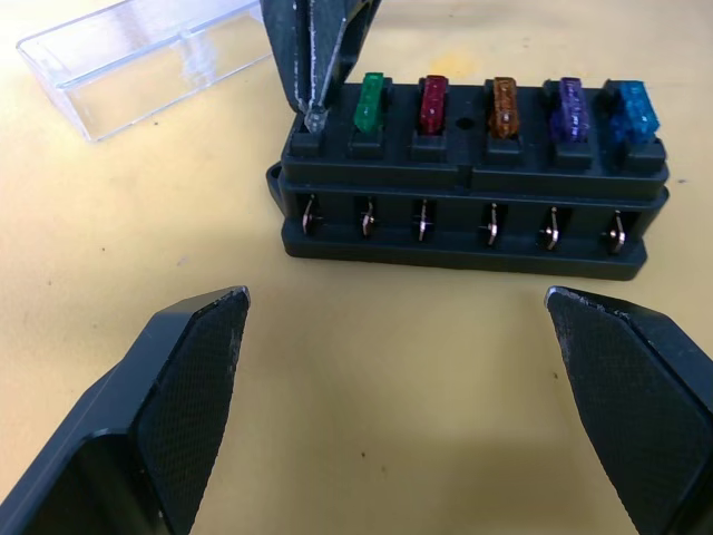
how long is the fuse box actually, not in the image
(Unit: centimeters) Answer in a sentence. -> The physical length of the fuse box comes to roughly 9.1 cm.
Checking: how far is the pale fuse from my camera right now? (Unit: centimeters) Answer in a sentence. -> The pale fuse appears at a camera distance of 11.2 cm.
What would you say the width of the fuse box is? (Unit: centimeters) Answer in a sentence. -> For the fuse box, the width is 4.9 cm.
